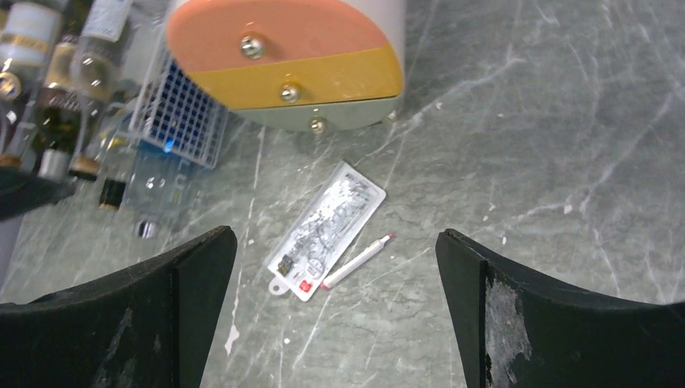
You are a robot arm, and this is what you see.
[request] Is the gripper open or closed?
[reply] The gripper is open.
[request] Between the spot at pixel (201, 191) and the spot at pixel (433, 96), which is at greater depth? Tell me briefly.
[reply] Looks like the spot at pixel (201, 191).
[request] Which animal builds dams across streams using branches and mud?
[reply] The beaver.
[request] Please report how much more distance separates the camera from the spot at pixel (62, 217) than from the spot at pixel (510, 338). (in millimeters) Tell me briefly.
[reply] Just about 547 mm.
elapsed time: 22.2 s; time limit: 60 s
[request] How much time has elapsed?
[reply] 22.2 s have elapsed.
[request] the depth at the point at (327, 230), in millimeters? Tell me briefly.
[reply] 459 mm from the camera.
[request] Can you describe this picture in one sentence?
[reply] Two dark gripper fingers frame a grey marbled surface with a flat pale rectangular item and a slim pen-like item on it, with a striped rounded object and several bottles behind.
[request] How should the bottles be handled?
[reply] Gently, keeping them from knocking together.
